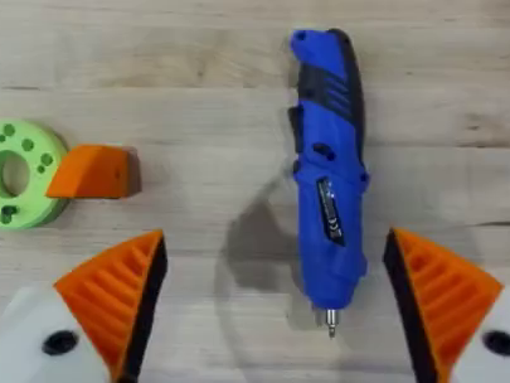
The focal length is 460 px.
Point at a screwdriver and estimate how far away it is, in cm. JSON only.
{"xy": [326, 177], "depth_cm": 32.3}
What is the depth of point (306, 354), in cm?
37.2
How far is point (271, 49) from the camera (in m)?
0.36
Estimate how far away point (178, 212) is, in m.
0.37
